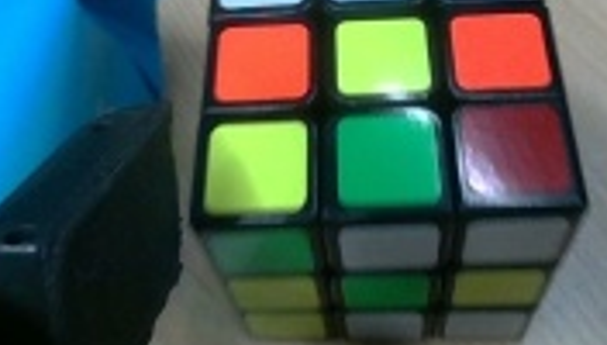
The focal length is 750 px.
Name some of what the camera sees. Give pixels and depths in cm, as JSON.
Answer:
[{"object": "scrambled puzzle cube", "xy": [387, 129], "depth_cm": 9.5}]

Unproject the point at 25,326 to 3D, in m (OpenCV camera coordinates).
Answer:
(-0.024, 0.013, 0.069)

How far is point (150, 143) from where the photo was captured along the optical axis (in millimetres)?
88

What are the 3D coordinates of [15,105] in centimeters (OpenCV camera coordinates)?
(-4.4, -1.1, 11.9)

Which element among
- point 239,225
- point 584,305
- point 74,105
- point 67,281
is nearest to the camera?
point 67,281

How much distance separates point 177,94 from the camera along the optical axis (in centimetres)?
18.5

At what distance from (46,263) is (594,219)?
0.124 meters

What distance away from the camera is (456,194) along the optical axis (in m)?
0.102

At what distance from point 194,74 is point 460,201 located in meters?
0.103

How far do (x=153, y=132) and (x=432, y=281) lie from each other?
0.054 m

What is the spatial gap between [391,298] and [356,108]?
0.044m

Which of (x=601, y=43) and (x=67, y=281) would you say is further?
(x=601, y=43)

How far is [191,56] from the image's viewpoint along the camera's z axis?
19.1 centimetres

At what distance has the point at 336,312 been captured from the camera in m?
0.134

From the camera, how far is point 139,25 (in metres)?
0.151

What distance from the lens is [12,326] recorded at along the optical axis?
2.72 inches

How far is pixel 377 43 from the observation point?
0.331 ft

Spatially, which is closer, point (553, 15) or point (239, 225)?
point (239, 225)
